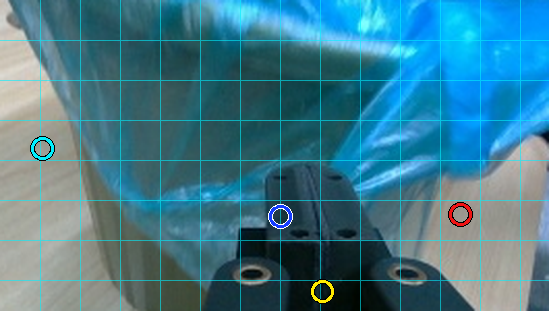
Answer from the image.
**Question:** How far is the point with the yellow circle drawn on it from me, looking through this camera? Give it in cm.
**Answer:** 8.0 cm

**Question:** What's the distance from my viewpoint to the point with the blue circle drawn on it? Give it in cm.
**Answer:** 8.8 cm

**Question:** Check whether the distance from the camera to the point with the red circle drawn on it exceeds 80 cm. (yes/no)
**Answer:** no

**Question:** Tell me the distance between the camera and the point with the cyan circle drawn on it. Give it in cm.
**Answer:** 33.0 cm

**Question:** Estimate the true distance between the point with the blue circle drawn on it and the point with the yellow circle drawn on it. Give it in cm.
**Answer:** 1.7 cm

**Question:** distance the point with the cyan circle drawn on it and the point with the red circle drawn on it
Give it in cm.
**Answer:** 33.7 cm

